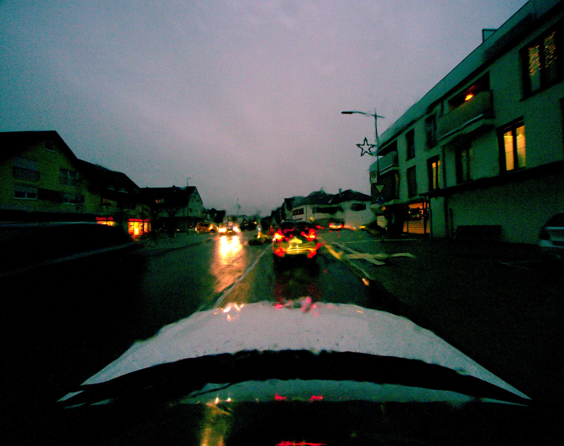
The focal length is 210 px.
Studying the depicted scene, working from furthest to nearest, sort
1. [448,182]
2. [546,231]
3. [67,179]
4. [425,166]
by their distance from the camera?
1. [67,179]
2. [425,166]
3. [448,182]
4. [546,231]

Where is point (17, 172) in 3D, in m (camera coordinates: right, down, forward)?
(-26.65, -4.79, 20.98)

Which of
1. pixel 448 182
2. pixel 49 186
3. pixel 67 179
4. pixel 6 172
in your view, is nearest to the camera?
pixel 448 182

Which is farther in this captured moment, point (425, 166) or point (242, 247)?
point (425, 166)

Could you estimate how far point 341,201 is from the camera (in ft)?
181

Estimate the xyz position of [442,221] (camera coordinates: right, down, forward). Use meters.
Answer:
(10.79, 0.00, 14.58)

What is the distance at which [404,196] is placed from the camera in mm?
18886

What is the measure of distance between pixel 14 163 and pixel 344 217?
53.3 m

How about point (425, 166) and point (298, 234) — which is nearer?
point (298, 234)

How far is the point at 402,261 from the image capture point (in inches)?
272

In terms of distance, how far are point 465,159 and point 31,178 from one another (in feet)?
128

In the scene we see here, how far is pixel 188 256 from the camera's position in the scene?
976 cm

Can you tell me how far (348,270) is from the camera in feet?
22.9

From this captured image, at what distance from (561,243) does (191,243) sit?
1684 cm

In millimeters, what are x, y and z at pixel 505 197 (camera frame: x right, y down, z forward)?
(10910, -1185, 10489)

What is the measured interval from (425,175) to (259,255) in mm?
14358

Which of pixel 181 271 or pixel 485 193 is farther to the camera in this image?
pixel 485 193

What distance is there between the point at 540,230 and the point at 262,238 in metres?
13.4

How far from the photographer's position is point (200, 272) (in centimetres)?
667

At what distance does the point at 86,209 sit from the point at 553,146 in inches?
1136

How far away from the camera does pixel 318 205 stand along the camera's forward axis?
198 feet

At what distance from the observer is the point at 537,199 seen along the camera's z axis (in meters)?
9.19

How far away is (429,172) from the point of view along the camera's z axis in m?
15.8
